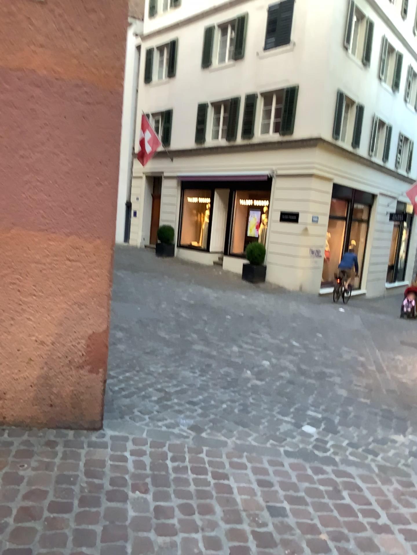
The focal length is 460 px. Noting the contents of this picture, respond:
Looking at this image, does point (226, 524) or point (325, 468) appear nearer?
point (226, 524)

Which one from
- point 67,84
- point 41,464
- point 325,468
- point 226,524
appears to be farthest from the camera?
point 325,468

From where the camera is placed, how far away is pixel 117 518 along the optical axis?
1.86m

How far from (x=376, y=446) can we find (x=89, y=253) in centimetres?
205

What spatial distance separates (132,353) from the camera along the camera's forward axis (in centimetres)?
432

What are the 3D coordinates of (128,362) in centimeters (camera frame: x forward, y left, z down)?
(400, 69, 78)

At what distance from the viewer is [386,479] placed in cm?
243

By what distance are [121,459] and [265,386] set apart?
176cm

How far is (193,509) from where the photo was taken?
1.98 m

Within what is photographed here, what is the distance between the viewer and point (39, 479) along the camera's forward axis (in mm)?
2018

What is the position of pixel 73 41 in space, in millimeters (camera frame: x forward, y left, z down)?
(2291, 662, -1142)

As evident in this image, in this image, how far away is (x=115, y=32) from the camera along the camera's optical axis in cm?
231

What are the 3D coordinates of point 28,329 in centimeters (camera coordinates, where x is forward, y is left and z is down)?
(241, 94, 30)

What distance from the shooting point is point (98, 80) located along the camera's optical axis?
2336mm

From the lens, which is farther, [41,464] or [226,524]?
[41,464]

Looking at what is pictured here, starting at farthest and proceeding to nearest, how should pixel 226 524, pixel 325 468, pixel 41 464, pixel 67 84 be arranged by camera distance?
1. pixel 325 468
2. pixel 67 84
3. pixel 41 464
4. pixel 226 524

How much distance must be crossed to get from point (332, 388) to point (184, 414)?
5.29 ft

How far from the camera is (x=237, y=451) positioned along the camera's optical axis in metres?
2.52

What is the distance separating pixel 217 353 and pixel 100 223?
2650mm

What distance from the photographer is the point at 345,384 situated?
421 cm

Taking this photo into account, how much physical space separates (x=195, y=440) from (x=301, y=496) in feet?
2.18

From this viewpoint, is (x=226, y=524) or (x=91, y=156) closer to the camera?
(x=226, y=524)

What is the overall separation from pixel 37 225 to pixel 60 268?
0.25 metres
